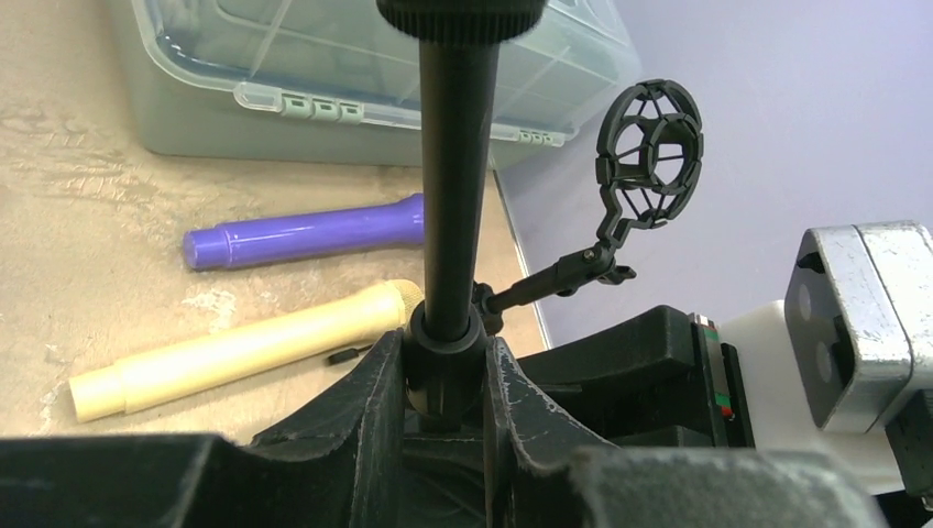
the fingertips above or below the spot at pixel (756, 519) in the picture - above
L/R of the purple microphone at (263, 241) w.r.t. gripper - left
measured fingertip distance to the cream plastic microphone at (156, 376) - 211 mm
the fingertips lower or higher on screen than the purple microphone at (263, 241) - lower
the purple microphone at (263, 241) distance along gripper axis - 156 mm
